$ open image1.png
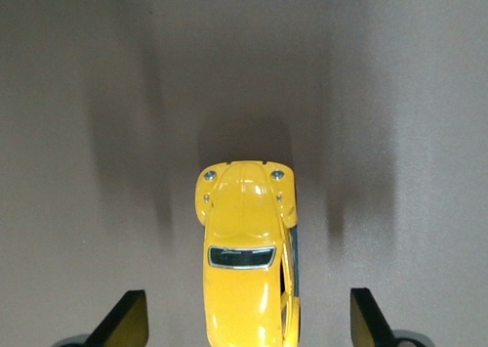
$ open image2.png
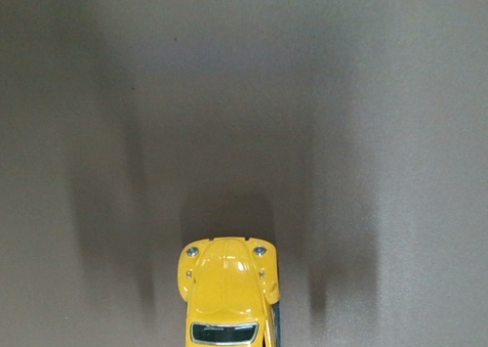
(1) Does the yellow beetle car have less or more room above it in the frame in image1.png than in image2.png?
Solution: less
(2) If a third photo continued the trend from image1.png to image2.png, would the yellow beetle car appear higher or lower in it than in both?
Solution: lower
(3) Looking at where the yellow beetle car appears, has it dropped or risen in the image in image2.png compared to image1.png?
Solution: dropped
